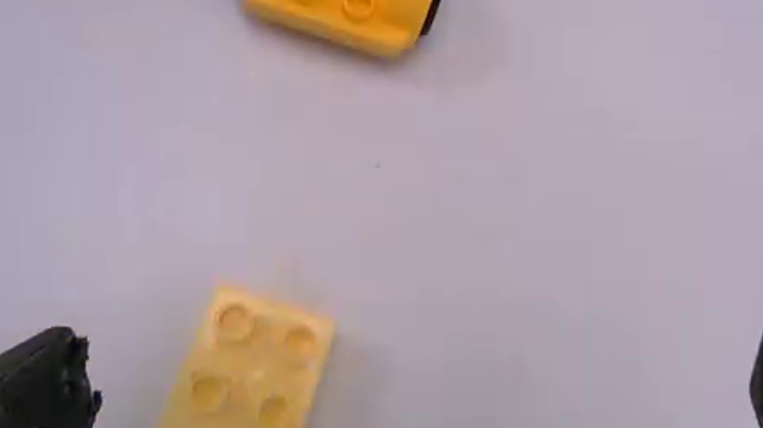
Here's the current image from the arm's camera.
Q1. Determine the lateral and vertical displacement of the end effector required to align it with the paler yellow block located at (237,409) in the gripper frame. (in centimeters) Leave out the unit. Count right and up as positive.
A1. (-4.2, -5.6)

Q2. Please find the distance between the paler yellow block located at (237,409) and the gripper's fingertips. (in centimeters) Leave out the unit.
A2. 8.0

